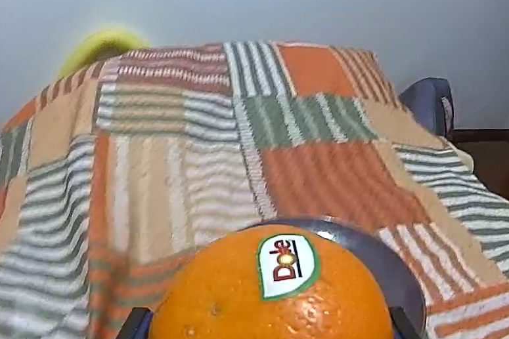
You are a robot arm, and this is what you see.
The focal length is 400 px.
range to the sticker at pixel (288, 261)	9.2cm.
range to the dark purple plate	34.7cm.
range to the striped bedspread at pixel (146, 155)	47.3cm.
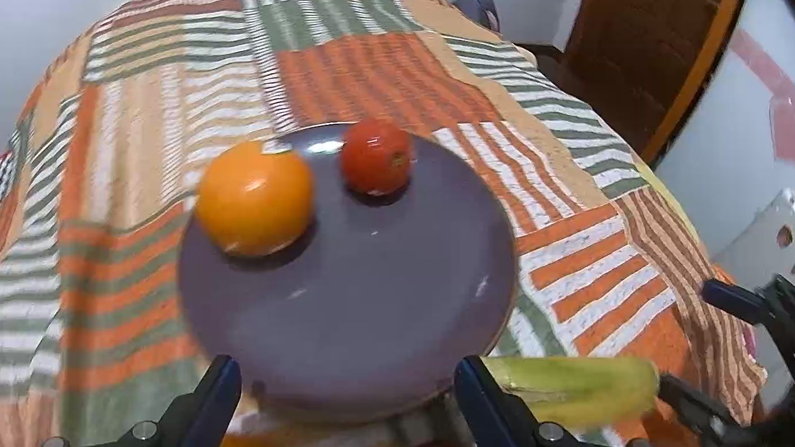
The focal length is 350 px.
range to the dark purple plate	17.7cm.
range to the tomato at pixel (375, 157)	19.0cm.
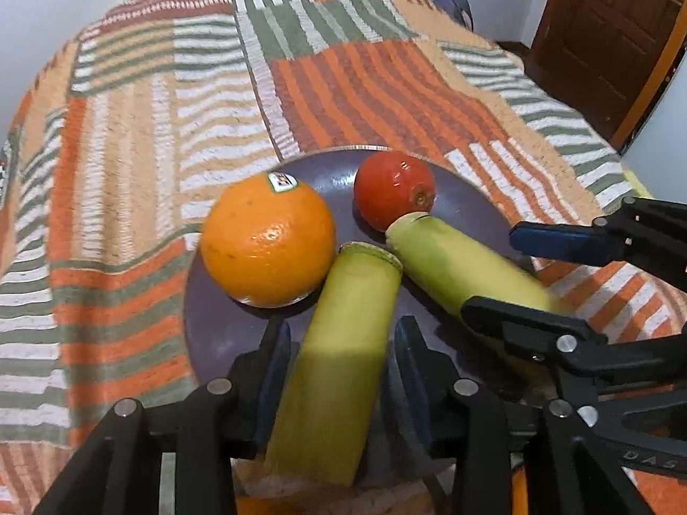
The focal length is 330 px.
range to the small sticker	14.6cm.
range to the thick yellow-green cut stalk segment at pixel (330, 392)	11.1cm.
